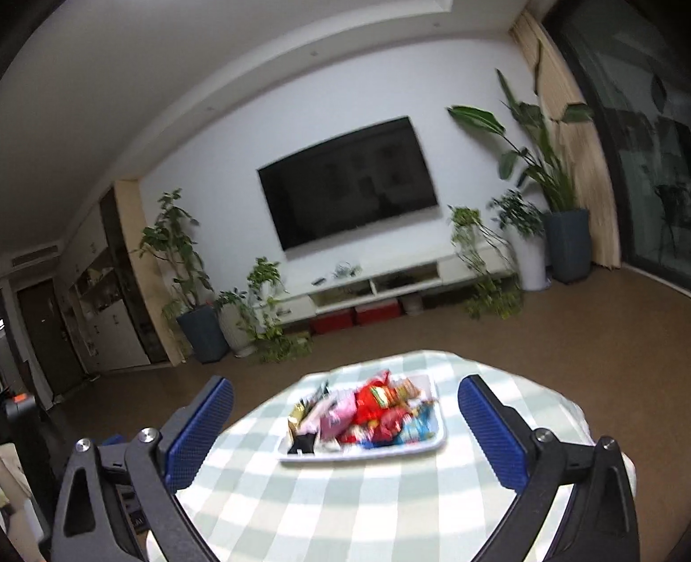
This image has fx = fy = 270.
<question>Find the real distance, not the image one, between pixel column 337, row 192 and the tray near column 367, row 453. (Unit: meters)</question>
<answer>Just about 1.99 m.</answer>
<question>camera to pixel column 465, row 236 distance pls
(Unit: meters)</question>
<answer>That's 1.68 m.</answer>
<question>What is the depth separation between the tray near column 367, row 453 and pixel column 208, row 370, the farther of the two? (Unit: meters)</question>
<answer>About 1.82 m.</answer>
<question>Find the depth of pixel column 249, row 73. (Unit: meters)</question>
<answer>The depth is 1.69 m.</answer>
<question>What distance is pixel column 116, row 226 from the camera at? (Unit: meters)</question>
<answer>Maybe 2.25 m.</answer>
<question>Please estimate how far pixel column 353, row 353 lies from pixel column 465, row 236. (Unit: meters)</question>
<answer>Around 1.08 m, point to point.</answer>
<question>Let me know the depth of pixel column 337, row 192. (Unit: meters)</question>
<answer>That's 2.07 m.</answer>
